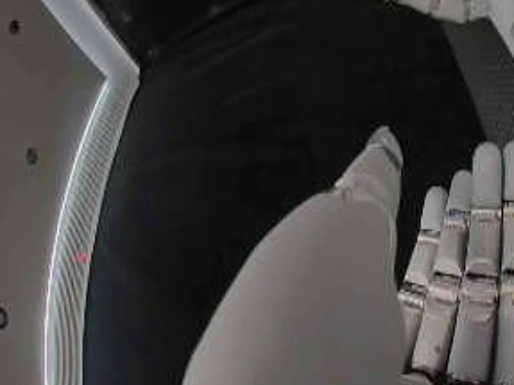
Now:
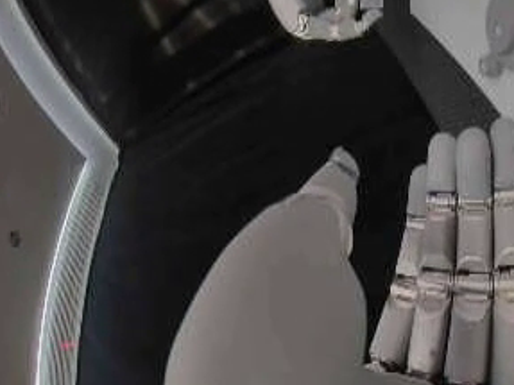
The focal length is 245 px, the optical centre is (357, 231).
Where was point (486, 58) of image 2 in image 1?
out of view
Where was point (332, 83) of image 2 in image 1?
[362, 21]
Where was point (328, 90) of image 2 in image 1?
[358, 28]
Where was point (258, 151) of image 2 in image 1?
[283, 80]
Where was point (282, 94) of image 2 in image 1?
[310, 25]
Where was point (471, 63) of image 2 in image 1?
[504, 26]
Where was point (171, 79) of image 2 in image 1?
[195, 2]
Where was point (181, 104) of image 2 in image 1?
[205, 28]
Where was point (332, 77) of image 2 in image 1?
[363, 16]
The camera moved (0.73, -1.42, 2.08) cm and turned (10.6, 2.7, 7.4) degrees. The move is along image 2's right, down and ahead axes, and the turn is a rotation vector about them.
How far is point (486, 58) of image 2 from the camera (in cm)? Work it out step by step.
In image 1: out of view, so can't triangulate
Estimated depth ≈ 20.6 cm
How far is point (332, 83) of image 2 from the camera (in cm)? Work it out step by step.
In image 1: (362, 21)
Lens distortion: too large to triangulate
Estimated depth ≈ 104.4 cm
